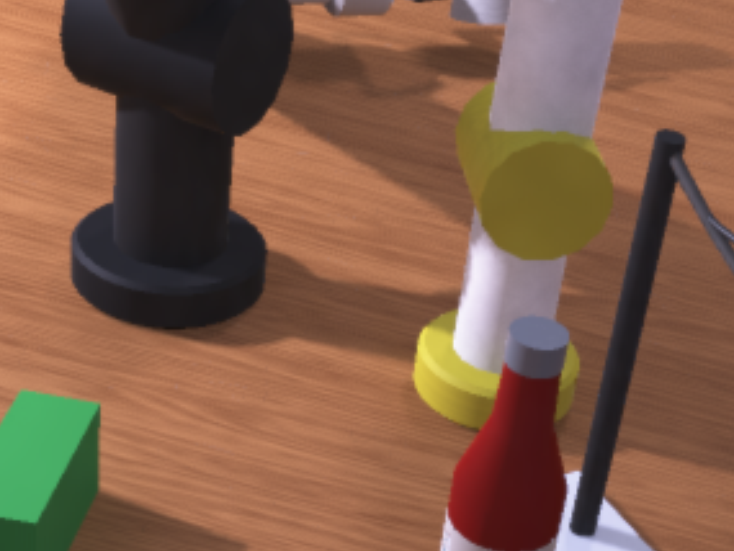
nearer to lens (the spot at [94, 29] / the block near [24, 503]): the block near [24, 503]
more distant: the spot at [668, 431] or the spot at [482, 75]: the spot at [482, 75]
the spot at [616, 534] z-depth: 1.031 m
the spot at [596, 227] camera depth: 1.063 m
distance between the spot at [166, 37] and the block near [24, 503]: 0.327 m
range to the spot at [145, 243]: 1.197 m
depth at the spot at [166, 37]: 1.102 m
